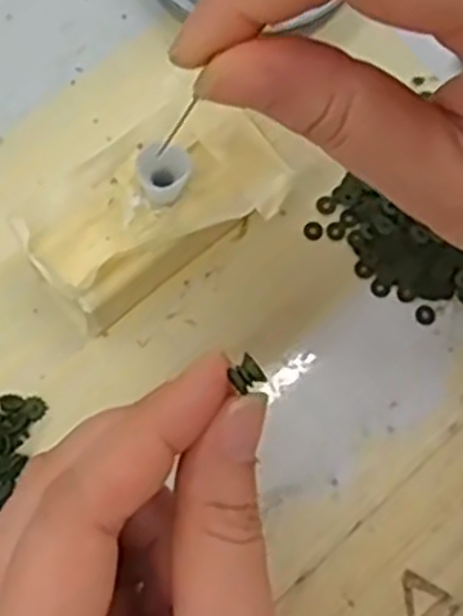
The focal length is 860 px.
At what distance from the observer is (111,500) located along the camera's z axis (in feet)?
0.558

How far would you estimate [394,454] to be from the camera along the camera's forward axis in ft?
0.854

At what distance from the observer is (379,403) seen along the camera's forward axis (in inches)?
10.35

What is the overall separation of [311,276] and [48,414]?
0.090m

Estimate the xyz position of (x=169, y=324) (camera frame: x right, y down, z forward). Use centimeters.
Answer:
(-1.9, 0.5, 26.3)

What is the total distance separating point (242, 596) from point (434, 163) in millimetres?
95

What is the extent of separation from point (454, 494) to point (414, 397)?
0.029m

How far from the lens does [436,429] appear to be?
0.862 feet

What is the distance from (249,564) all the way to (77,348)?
0.100 m

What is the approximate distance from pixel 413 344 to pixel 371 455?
3.6 cm

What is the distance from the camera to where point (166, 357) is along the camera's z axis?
26.1cm

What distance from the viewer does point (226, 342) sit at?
0.865 feet

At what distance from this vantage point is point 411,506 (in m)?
0.258

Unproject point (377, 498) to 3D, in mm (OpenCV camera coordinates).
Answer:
(41, 54, 258)

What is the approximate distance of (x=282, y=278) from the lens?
0.267 metres

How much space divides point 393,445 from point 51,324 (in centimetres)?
10.7

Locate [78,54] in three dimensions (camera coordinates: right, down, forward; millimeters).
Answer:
(-51, -84, 279)

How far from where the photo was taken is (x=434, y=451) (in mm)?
261
